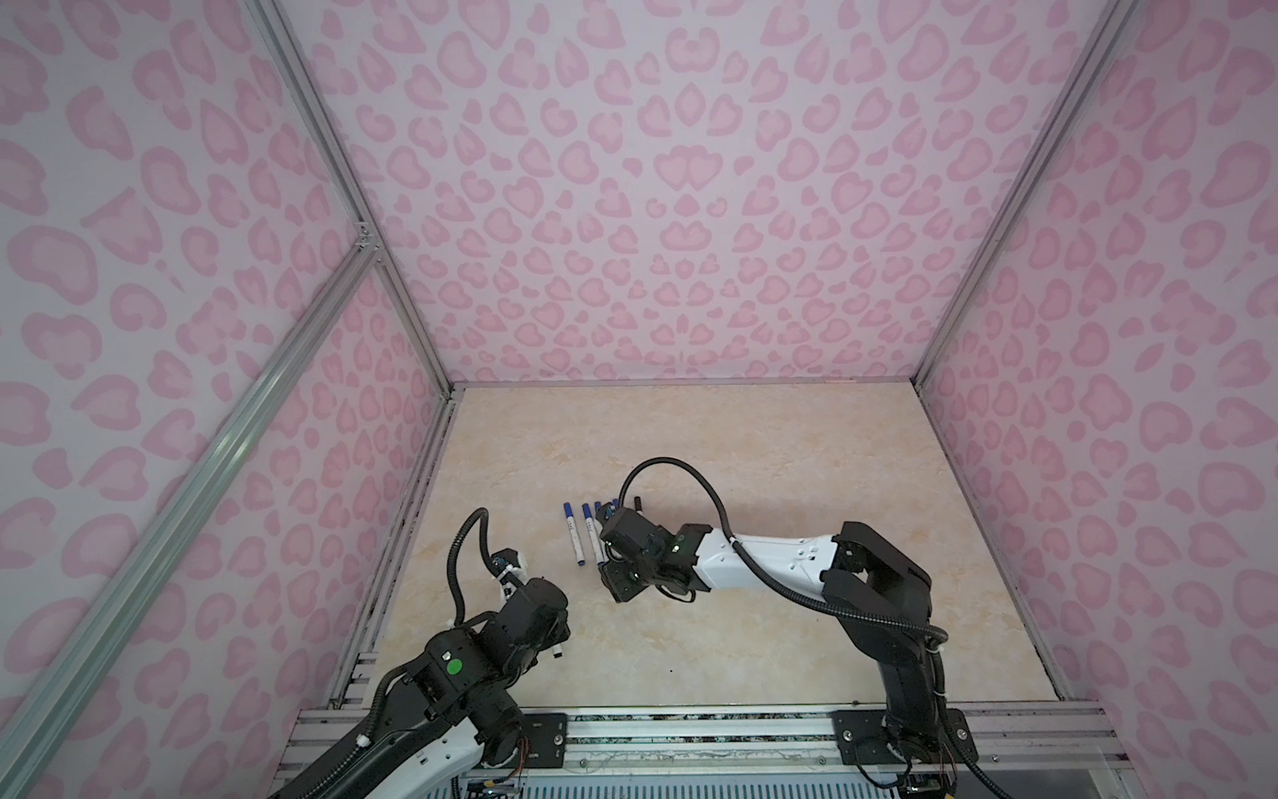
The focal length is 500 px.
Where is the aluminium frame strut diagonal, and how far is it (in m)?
(365, 254), 0.901 m
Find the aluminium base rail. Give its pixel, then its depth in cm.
(758, 747), 74.5 cm
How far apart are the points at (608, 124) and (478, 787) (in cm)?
104.9
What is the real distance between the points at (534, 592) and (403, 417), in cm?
69.0
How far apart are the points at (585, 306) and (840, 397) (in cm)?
64.3
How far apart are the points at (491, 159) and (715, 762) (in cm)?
104.1
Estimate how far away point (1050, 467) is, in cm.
87.5
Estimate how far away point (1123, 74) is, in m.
0.724
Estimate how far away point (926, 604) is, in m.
0.514
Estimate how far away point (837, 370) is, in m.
1.256
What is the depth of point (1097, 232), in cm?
77.5
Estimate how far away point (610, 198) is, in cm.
92.6
